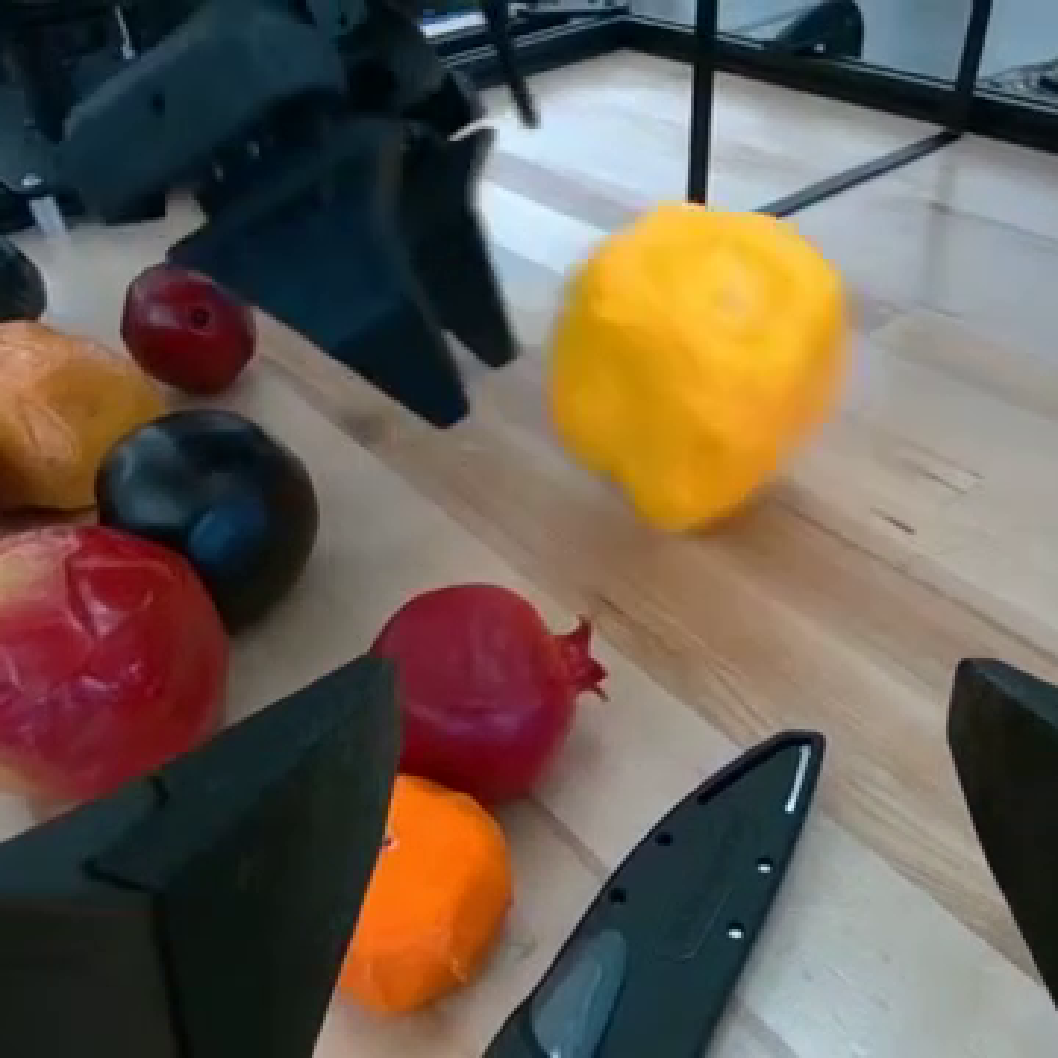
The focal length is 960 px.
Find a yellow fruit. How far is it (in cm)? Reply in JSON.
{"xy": [700, 327], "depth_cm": 23.0}
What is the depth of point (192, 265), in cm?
22.0
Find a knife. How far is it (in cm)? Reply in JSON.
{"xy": [630, 997], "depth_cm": 16.7}
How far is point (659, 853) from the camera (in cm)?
18.8
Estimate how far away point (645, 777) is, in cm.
21.7
